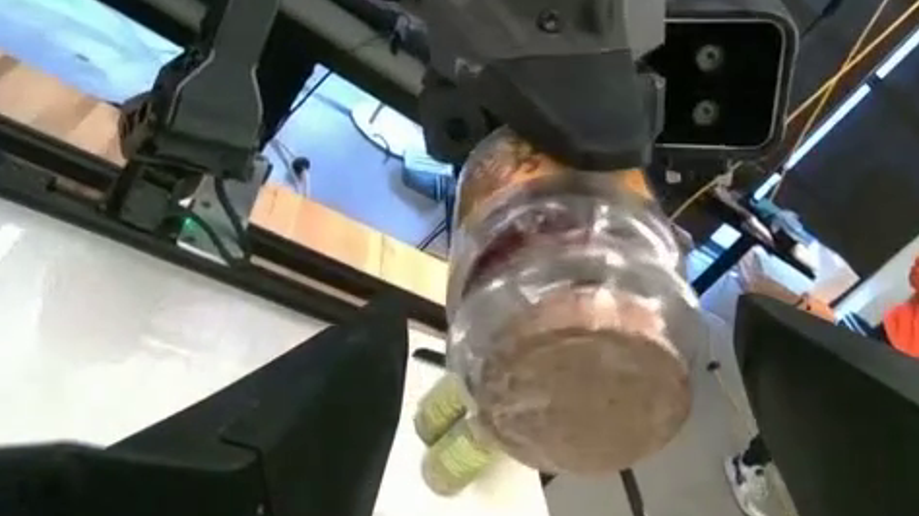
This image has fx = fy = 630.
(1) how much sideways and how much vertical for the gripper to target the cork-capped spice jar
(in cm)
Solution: 0.3 to the left; 1.0 up
